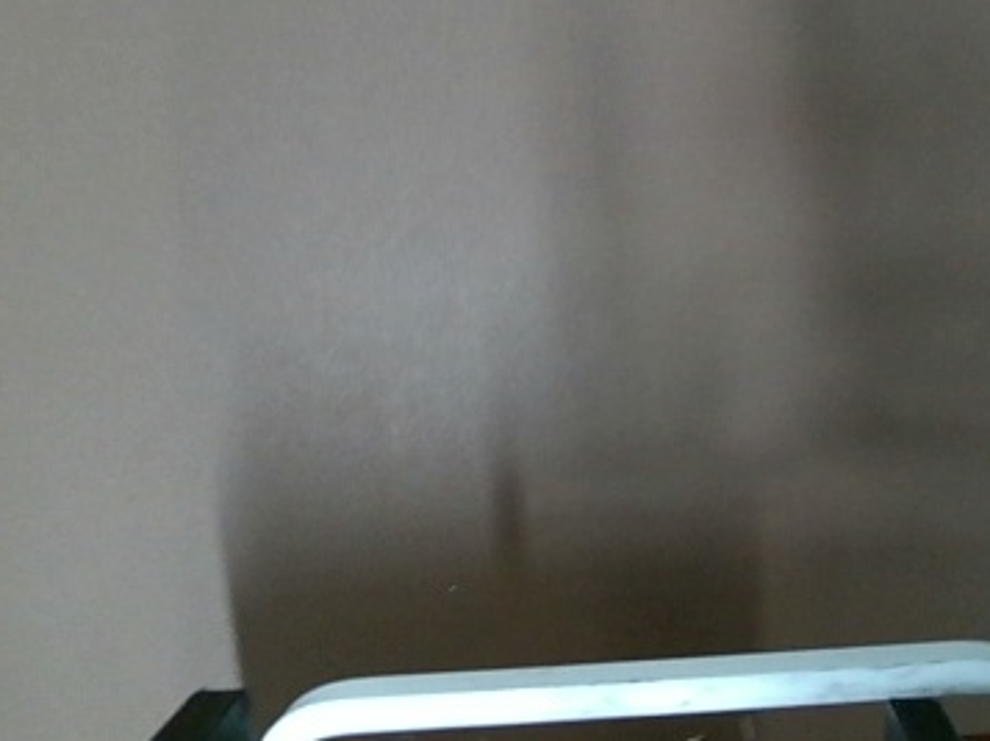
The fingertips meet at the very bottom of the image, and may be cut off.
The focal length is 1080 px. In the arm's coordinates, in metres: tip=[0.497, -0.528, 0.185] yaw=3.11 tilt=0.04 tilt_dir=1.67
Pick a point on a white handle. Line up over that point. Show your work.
White handle: at (539, 695)
Where the gripper would land: (604, 434)
Error right in the image ≈ -0.010 m
Error up in the image ≈ -0.022 m
Image right, in the arm's axes = (cos(yaw), sin(yaw)) = (cos(3.11), sin(3.11)) = (-1.000, 0.032)
Image up, in the arm's axes = (-sin(yaw), cos(yaw)) = (-0.032, -1.000)
Move = error right * image right + error up * image up = -0.010 * (-1.000, 0.032) + (-0.022) * (-0.032, -1.000) = (0.011, 0.022) m
Goal = tip + move = (0.497, -0.528) + (0.011, 0.022) = (0.508, -0.506) m
Length of the move = sqrt(0.011^2 + 0.022^2) = 0.025 m
Lined up before moving (within 0.02 m)? 0.025 >= 0.02, so no
